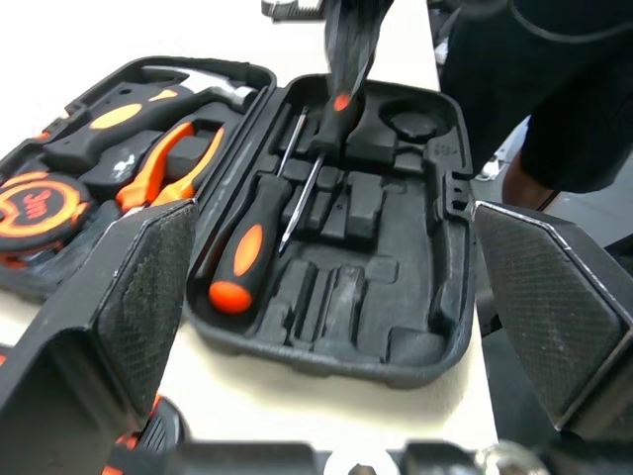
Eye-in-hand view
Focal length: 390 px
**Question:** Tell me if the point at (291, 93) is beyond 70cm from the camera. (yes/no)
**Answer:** No

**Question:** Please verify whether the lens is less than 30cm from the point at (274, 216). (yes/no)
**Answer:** Yes

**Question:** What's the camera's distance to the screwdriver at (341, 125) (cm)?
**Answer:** 27.2

